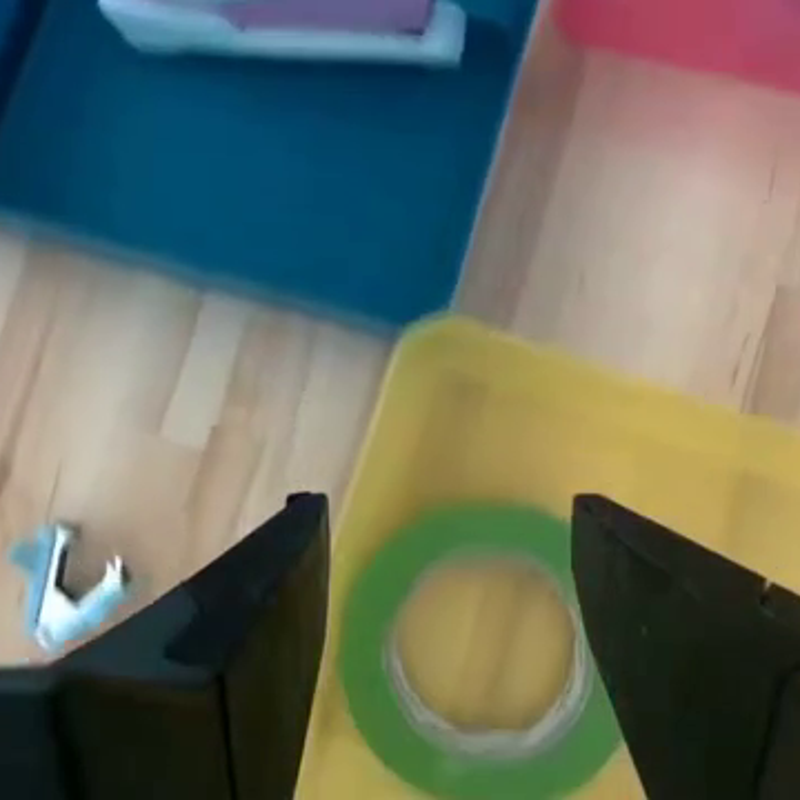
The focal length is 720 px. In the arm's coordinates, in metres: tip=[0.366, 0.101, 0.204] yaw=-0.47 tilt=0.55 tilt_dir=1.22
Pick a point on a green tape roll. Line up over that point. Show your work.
Green tape roll: pixel (470, 532)
Going straight down, the gripper lands at: (452, 545)
Gap right in the image ≈ 0.008 m
Gap up in the image ≈ 0.005 m
Image right, in the arm's axes = (cos(yaw), sin(yaw)) = (cos(-0.47), sin(-0.47)) = (0.892, -0.453)
Image up, in the arm's axes = (-sin(yaw), cos(yaw)) = (0.453, 0.892)
Move = gap right × image right + gap up × image up = 0.008 × (0.892, -0.453) + 0.005 × (0.453, 0.892) = (0.009, 0.001) m
Target = tip + move = (0.366, 0.101) + (0.009, 0.001) = (0.375, 0.102) m
Distance to move = √(0.009² + 0.001²) = 0.009 m
Lined up before the move (within 0.02 m)? 0.009 < 0.02, so yes
